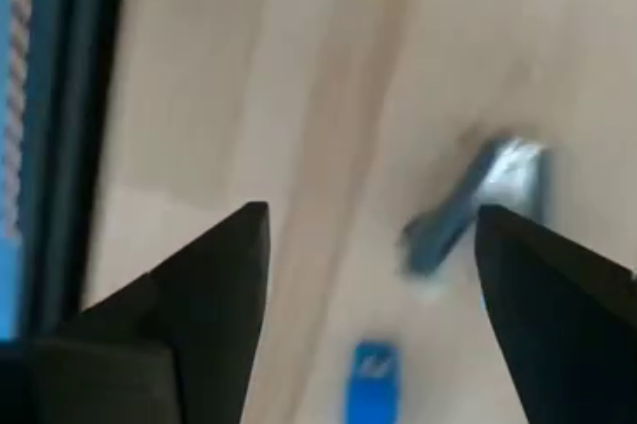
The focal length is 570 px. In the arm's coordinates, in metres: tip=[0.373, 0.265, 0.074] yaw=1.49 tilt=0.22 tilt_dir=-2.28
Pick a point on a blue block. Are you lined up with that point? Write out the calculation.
Blue block: at (370, 386)
Spot straight below the gripper: (402, 133)
Gap right in the image ≈ -0.007 m
Gap up in the image ≈ -0.087 m
Image right, in the arm's axes = (cos(yaw), sin(yaw)) = (cos(1.49), sin(1.49)) = (0.081, 0.997)
Image up, in the arm's axes = (-sin(yaw), cos(yaw)) = (-0.997, 0.081)
Move = gap right × image right + gap up × image up = -0.007 × (0.081, 0.997) + (-0.087) × (-0.997, 0.081) = (0.086, -0.014) m
Goal = tip + move = (0.373, 0.265) + (0.086, -0.014) = (0.459, 0.251) m
Distance to move = √(0.086² + (-0.014)²) = 0.087 m
Lined up (within 0.02 m)? 0.087 ≥ 0.02, so no
